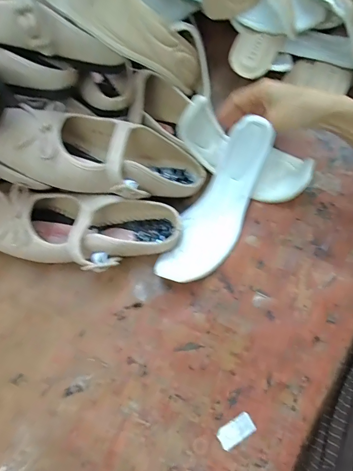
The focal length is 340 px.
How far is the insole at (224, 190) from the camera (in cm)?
42.3
